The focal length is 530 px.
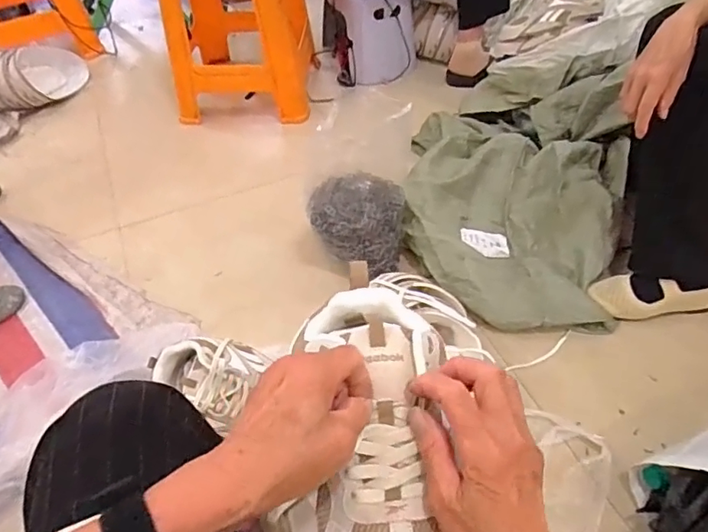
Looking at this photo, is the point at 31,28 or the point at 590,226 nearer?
the point at 590,226

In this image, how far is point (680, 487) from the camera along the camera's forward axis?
69.9 cm

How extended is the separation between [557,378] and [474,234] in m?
0.330

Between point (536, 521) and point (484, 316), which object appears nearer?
point (536, 521)

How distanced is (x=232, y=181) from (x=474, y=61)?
2.723ft

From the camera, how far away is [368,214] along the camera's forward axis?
3.360ft

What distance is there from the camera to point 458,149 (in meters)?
1.256

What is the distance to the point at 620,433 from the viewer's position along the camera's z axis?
87.3 cm

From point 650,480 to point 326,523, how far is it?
0.650 metres

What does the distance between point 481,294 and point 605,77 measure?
650 mm

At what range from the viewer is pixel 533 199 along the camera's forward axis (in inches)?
45.61

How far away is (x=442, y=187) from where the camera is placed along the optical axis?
1169 millimetres

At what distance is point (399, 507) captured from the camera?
13.06 inches

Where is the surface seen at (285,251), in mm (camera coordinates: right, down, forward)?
(-147, -32, 1150)

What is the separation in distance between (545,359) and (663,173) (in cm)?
40.9

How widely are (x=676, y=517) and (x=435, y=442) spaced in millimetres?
561

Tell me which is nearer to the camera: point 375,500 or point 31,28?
point 375,500

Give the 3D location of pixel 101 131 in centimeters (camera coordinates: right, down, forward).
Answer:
(-73.3, -39.0, 154.8)

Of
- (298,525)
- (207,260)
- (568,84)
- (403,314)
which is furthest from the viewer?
(568,84)

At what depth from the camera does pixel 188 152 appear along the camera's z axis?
1.407m

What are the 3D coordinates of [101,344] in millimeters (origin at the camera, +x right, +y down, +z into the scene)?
(-481, 150, 1017)

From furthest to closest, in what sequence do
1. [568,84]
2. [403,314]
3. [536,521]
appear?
[568,84] → [403,314] → [536,521]

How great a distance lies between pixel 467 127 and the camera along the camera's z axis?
51.61 inches
